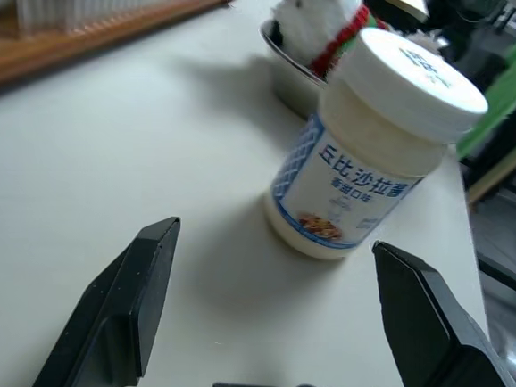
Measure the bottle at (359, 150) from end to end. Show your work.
Actual span ≈ 10.7 cm
Edge pixels: (287, 242), (435, 56)
Span in pixels = √((435 − 287)² + (242 − 56)²) = 238 px
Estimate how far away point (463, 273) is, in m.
0.227
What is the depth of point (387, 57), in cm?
12.9
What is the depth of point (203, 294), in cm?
15.2
